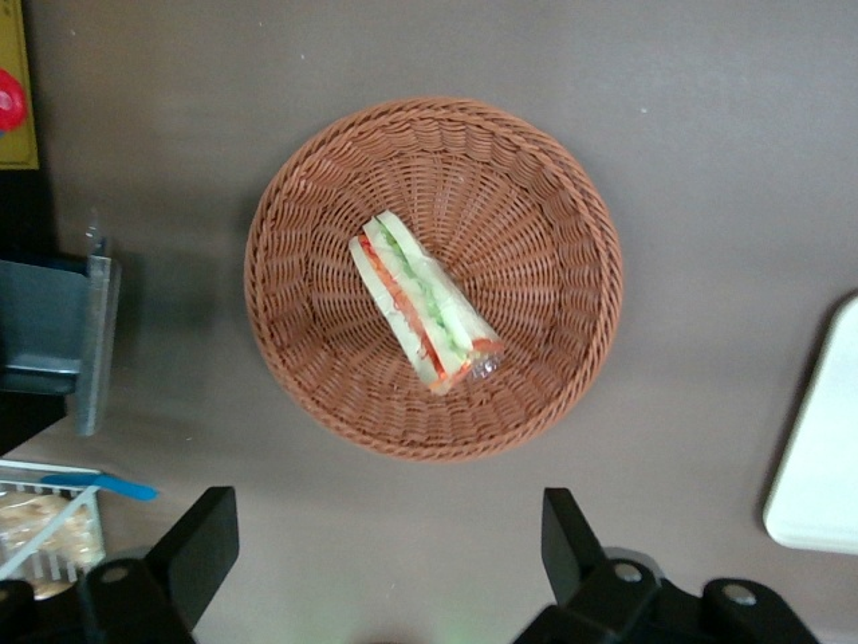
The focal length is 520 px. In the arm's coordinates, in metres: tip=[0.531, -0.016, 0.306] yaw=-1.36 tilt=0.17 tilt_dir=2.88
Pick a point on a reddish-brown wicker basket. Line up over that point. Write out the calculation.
Reddish-brown wicker basket: pixel (563, 270)
Where the gripper would land: (436, 309)
Error right in the image: about 0.100 m
Error up in the image: about 0.010 m
Image right, in the arm's axes = (cos(yaw), sin(yaw)) = (cos(-1.36), sin(-1.36)) = (0.209, -0.978)
Image up, in the arm's axes = (-sin(yaw), cos(yaw)) = (0.978, 0.209)
Move = error right * image right + error up * image up = 0.100 * (0.209, -0.978) + 0.010 * (0.978, 0.209) = (0.031, -0.096) m
Target = tip + move = (0.531, -0.016) + (0.031, -0.096) = (0.562, -0.112) m
Length of the move = sqrt(0.031^2 + (-0.096)^2) = 0.101 m
Lined up before the move (within 0.02 m)? 0.101 >= 0.02, so no
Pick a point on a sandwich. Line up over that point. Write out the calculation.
Sandwich: pixel (421, 306)
Where the gripper would land: (436, 309)
Error right in the image: about -0.011 m
Error up in the image: about 0.001 m
Image right, in the arm's axes = (cos(yaw), sin(yaw)) = (cos(-1.36), sin(-1.36)) = (0.209, -0.978)
Image up, in the arm's axes = (-sin(yaw), cos(yaw)) = (0.978, 0.209)
Move = error right * image right + error up * image up = -0.011 * (0.209, -0.978) + 0.001 * (0.978, 0.209) = (-0.001, 0.011) m
Target = tip + move = (0.531, -0.016) + (-0.001, 0.011) = (0.530, -0.005) m
Length of the move = sqrt((-0.001)^2 + 0.011^2) = 0.011 m
Lined up before the move (within 0.02 m)? 0.011 < 0.02, so yes
